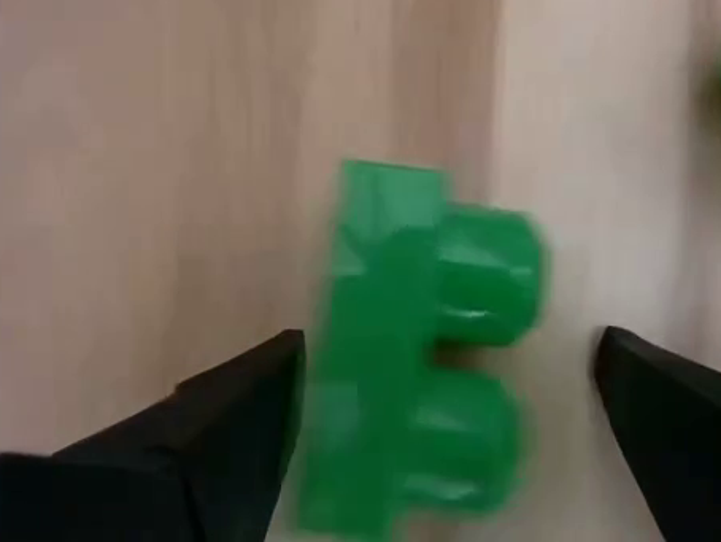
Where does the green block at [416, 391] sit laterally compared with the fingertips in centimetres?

left 0.9 cm

